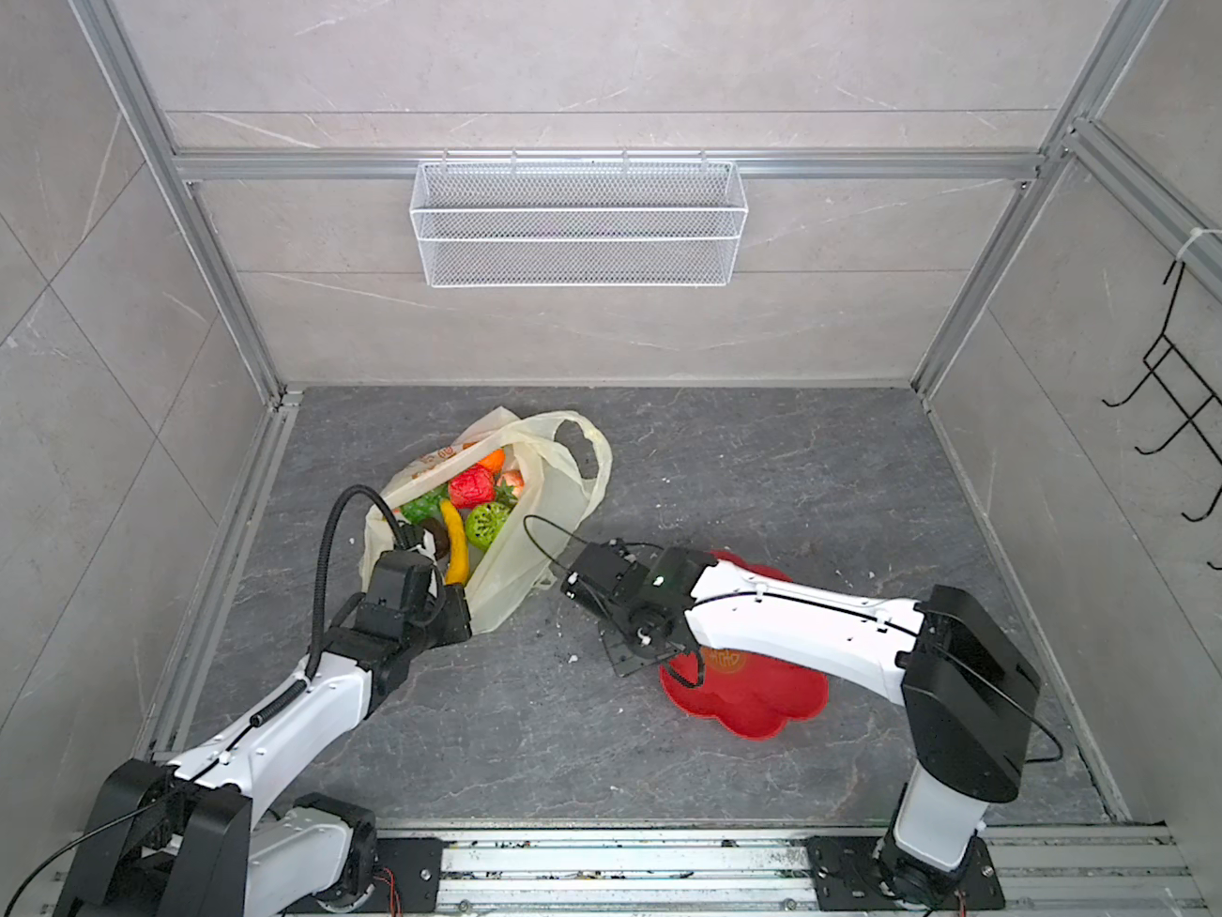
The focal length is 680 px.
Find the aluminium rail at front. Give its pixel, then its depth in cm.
(605, 879), 76.1 cm
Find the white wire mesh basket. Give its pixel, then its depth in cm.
(521, 239), 94.5 cm
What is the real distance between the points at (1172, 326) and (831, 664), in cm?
61.7
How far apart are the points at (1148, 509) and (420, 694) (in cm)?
91.8
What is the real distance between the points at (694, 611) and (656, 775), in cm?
35.4
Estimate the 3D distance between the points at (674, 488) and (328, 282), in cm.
64.4
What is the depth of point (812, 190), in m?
0.987
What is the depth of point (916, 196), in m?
0.990
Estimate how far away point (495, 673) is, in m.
0.903
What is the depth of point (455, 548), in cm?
99.0
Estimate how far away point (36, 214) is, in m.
0.731
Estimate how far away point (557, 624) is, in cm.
94.4
